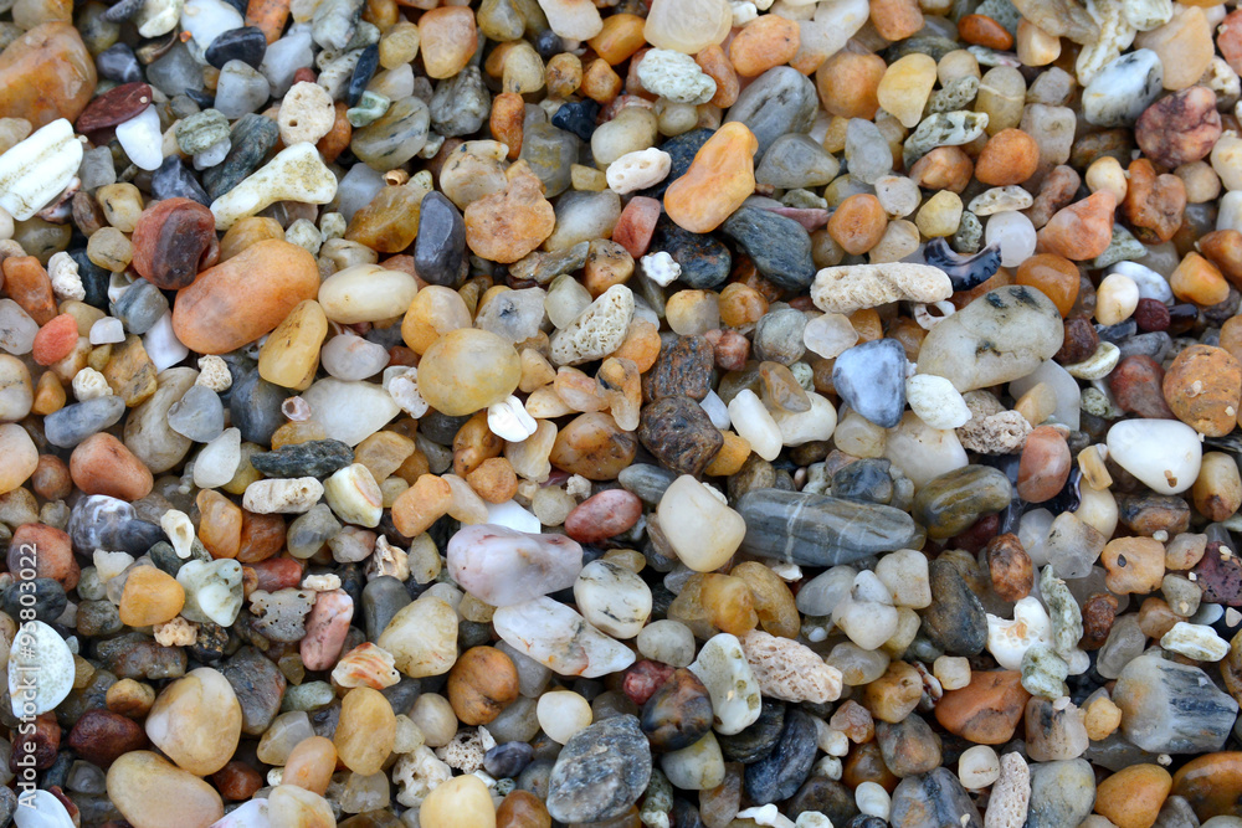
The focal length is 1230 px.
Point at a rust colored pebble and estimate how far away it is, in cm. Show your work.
Pixel: (173, 242)
Endpoints: (153, 283), (194, 201)
Apparent span = sqrt((194 - 153)^2 + (283 - 201)^2) = 92 px
Real span: about 1.1 cm
Distance = focal length * real span / apparent span = 1230 * 1.1 / 92 = 14.7 cm
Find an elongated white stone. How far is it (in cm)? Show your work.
Pixel: (278, 185)
Endpoints: (213, 212), (327, 165)
Apparent span = sqrt((327 - 213)^2 + (212 - 165)^2) = 123 px
Real span: about 1.6 cm
Distance = focal length * real span / apparent span = 1230 * 1.6 / 123 = 16.0 cm
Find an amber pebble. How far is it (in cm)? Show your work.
Pixel: (244, 297)
Endpoints: (176, 335), (313, 257)
Apparent span = sqrt((313 - 176)^2 + (335 - 257)^2) = 158 px
Real span: about 1.9 cm
Distance = focal length * real span / apparent span = 1230 * 1.9 / 158 = 14.8 cm
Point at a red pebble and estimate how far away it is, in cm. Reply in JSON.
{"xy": [604, 515], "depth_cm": 14.6}
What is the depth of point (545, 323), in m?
0.157
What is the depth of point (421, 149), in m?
0.164
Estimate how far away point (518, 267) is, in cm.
15.9
